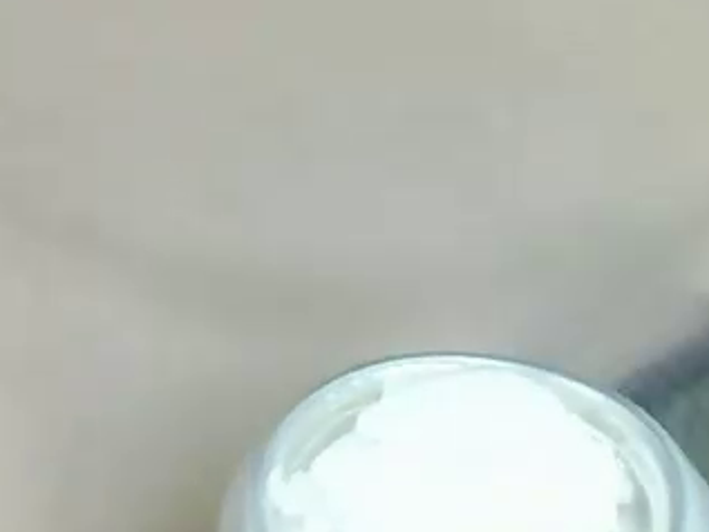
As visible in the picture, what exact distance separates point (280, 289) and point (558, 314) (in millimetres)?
122

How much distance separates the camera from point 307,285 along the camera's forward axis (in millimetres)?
341

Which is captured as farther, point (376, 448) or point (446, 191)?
point (446, 191)

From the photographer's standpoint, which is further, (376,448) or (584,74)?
(584,74)

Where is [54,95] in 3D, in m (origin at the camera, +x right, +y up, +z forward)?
(-0.133, 0.077, 0.340)

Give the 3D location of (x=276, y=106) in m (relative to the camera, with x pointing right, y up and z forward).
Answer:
(-0.034, 0.070, 0.349)

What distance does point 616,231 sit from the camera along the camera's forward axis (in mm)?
358

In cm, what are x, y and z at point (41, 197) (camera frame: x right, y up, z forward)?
(-13.5, 3.1, 33.4)

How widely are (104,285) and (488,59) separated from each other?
19.7 cm

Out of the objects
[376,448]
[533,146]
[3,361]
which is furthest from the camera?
[533,146]

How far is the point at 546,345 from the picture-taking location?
0.35 m

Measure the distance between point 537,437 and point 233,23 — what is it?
0.943ft

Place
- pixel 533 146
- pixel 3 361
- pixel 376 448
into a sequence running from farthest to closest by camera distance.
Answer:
pixel 533 146 → pixel 3 361 → pixel 376 448

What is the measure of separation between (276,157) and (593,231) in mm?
145

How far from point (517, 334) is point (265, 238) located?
0.12 metres

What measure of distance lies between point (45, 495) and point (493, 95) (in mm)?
263

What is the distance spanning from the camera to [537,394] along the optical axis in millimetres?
116

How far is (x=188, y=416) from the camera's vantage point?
0.33 metres

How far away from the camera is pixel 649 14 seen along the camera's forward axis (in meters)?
0.37

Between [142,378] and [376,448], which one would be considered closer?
[376,448]

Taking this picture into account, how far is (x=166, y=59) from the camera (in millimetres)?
347

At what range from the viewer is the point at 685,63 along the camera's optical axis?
37.2cm

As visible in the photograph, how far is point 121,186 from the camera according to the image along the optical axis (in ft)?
1.11
